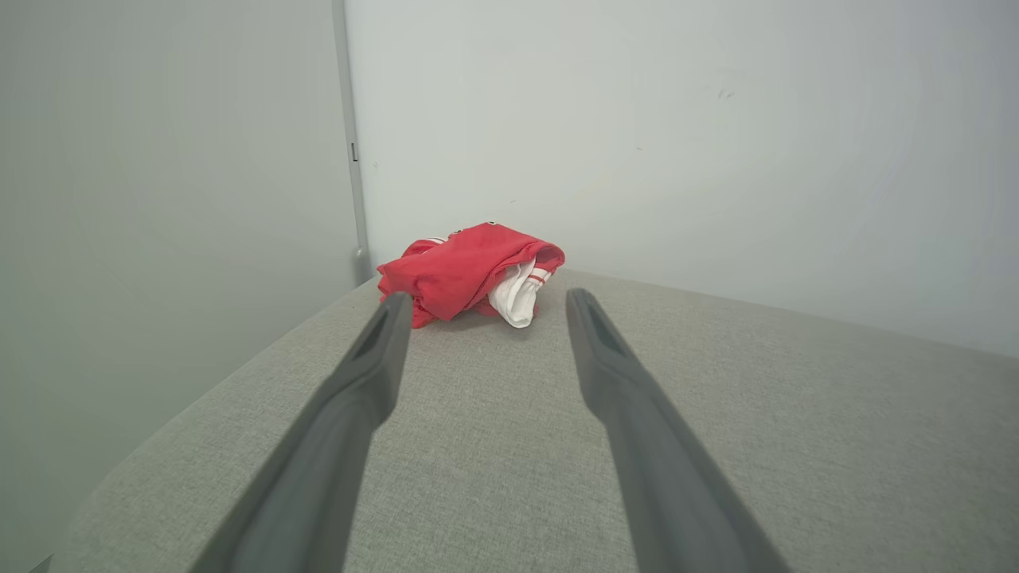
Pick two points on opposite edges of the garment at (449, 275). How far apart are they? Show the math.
Real size ~ 16.0 cm
Opposite edges: (383, 275), (550, 275)
Apparent size = 550 - 383 = 167 px
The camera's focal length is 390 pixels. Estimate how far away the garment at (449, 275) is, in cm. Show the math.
Distance = focal length * real size / apparent size = 390 * 16.0 / 167 = 37.4 cm
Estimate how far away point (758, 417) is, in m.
0.29
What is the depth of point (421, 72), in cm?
69.2
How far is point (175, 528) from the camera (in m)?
0.22
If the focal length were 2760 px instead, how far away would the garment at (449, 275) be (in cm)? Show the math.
Distance = focal length * real size / apparent size = 2760 * 16.0 / 167 = 264.4 cm
